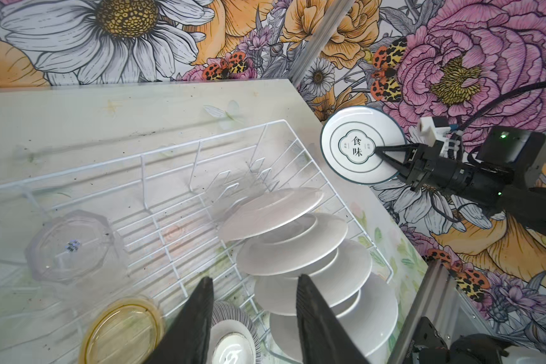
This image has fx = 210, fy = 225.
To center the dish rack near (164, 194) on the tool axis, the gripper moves 16.0 cm to the left and 12.0 cm down.
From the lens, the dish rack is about 37.8 cm away.
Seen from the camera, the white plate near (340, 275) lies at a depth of 26.1 cm.
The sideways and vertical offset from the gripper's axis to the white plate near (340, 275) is 10.6 cm to the right and 14.0 cm down.
